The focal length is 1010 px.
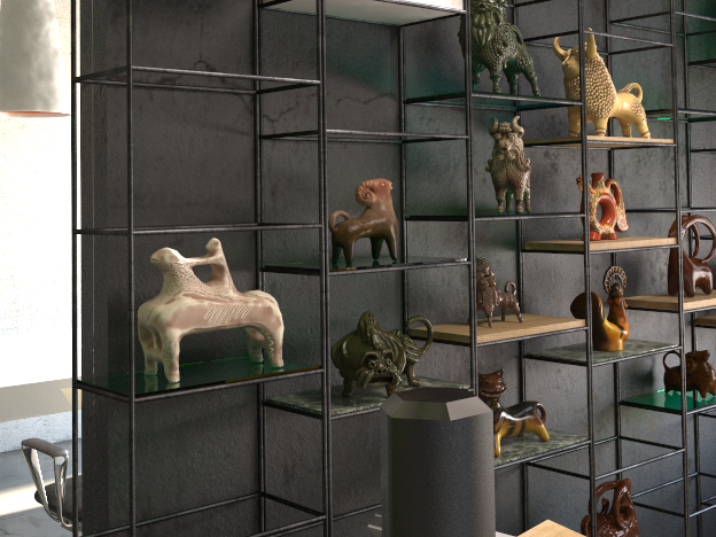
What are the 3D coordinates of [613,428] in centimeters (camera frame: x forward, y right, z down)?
(359, 89, 55)

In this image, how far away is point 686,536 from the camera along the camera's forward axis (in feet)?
11.2

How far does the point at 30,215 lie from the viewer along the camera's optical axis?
229 cm

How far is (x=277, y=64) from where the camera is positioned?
261 centimetres

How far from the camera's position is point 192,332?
226 centimetres

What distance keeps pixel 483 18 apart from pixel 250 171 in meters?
0.80

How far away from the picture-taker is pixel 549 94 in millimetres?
3311

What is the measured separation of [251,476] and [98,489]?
387mm

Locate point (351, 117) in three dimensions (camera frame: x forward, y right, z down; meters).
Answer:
(2.78, -0.02, -0.42)

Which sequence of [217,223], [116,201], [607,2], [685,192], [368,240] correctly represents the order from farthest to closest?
1. [685,192]
2. [607,2]
3. [368,240]
4. [217,223]
5. [116,201]

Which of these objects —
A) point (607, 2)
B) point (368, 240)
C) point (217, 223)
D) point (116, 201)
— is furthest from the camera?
point (607, 2)

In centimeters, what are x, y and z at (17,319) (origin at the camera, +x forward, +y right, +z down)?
(229, -74, 11)

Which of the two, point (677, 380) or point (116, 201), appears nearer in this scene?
point (116, 201)

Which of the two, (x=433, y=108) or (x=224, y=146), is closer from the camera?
(x=224, y=146)

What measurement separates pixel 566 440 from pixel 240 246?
1.17 m

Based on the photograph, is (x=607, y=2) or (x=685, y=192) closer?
(x=607, y=2)

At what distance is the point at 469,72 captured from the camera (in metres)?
2.68

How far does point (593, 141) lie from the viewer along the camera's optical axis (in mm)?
3034

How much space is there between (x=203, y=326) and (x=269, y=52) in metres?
0.76

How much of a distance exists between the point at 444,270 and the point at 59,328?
1.16 meters

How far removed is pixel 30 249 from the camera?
229 centimetres

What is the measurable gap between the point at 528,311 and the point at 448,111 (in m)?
0.72

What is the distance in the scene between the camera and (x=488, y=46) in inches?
111
